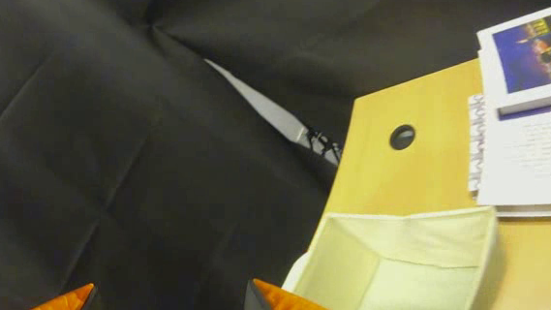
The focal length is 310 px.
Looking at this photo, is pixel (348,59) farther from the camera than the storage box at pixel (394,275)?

yes

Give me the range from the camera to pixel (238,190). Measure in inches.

About 32.3 inches from the camera.

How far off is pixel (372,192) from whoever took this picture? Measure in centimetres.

It's 54.6 centimetres away.

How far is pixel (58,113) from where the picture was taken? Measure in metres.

Close to 0.591 metres.

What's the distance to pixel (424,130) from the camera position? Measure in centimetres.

About 52.6 centimetres from the camera.

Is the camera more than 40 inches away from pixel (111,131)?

no

